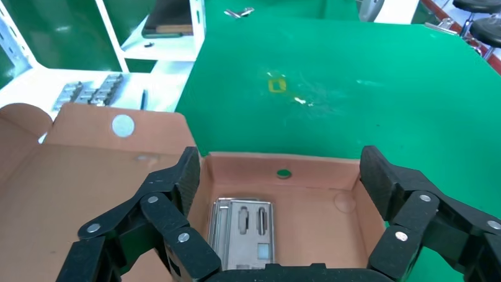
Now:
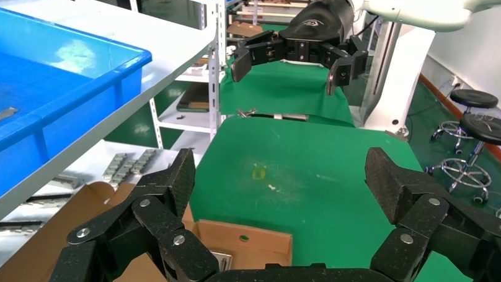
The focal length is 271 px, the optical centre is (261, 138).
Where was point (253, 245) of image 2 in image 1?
[298, 183]
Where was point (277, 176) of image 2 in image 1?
[304, 85]
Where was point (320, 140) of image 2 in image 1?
[347, 39]
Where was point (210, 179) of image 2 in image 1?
[209, 98]
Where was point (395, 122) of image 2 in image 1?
hidden
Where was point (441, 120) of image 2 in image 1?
hidden
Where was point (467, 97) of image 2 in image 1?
[473, 1]
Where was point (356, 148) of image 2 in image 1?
[397, 45]
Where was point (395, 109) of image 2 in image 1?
[399, 19]
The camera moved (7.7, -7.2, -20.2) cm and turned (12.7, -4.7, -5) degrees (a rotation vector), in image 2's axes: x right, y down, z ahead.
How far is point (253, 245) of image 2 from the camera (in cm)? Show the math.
Match in image 1: (298, 183)
Lens distortion: small
With the camera's turn undone = (298, 183) rotated by (-12.7, 4.7, 5) degrees = (317, 254)
Disparity in x = 317 − 253 = 64 px
Pixels from centre = 317 − 261 = 56 px
Depth = (focal length × move right − pixels from centre × move ahead) / disparity = (271 × 7.7 − 56 × (-20.2)) / 64 = (2086.7 − (-1131.2)) / 64 = 3217.9 / 64 = 50.3 cm
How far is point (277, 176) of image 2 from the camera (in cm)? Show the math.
Match in image 1: (304, 85)
Lens distortion: small
With the camera's turn undone = (304, 85) rotated by (-12.7, 4.7, 5) degrees = (328, 150)
Disparity in x = 328 − 277 = 51 px
Pixels from centre = 328 − 261 = 67 px
Depth = (focal length × move right − pixels from centre × move ahead) / disparity = (271 × 7.7 − 67 × (-20.2)) / 51 = (2086.7 − (-1353.4)) / 51 = 3440.1 / 51 = 67.5 cm
